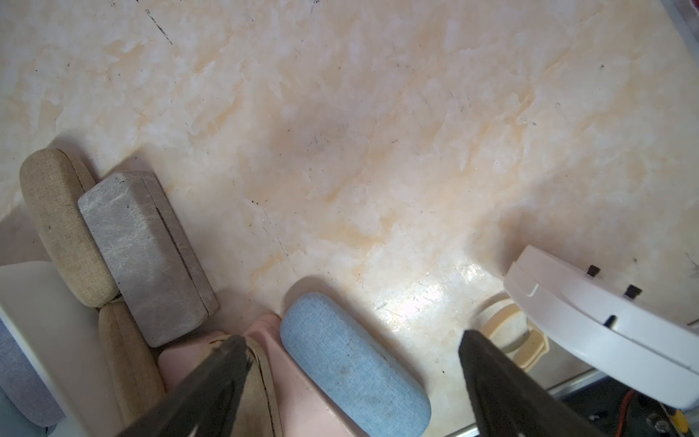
<question>How far would I have to move to get from the grey fabric case at (127, 213) to the blue case at (350, 366) in a straight line? Use mm. Number only.</question>
<answer>254</answer>
<question>depth from camera for the blue case at (350, 366)
Use mm. Number only.</question>
<answer>219</answer>
<question>The grey fabric case at (127, 213): how long? Use mm. Number only.</question>
<answer>162</answer>
<question>Say the depth of the grey fabric case at (127, 213). Use mm. Number only.</question>
<answer>239</answer>
